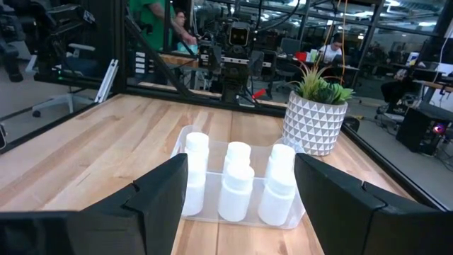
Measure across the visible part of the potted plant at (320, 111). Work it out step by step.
Actual size ≈ 12.3 cm
Opposite edges: (289, 100), (342, 119)
Apparent size = sqrt((342 - 289)^2 + (119 - 100)^2) = 56 px
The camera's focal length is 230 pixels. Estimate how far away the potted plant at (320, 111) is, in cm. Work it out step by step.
Depth = focal length * actual size / apparent size = 230 * 12.3 / 56 = 50.5 cm
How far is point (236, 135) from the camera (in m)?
0.58
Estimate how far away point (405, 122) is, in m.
3.00
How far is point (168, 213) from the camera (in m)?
0.08
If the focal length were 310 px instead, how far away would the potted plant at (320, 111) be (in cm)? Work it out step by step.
Depth = focal length * actual size / apparent size = 310 * 12.3 / 56 = 68.1 cm
